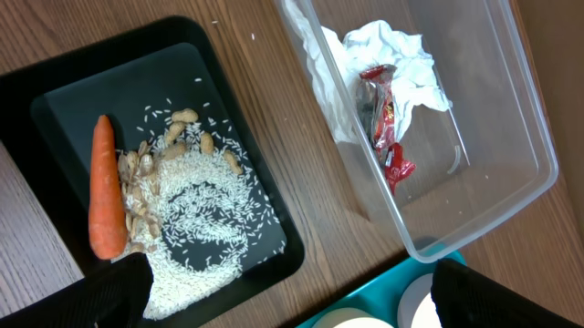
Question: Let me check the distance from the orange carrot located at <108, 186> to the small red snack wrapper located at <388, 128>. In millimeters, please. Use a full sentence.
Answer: The distance from the orange carrot located at <108, 186> to the small red snack wrapper located at <388, 128> is 280 millimeters.

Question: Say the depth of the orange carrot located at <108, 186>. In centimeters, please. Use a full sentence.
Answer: The orange carrot located at <108, 186> lies at roughly 27.3 centimeters from the camera.

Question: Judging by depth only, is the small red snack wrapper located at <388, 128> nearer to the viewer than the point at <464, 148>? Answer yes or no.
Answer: yes

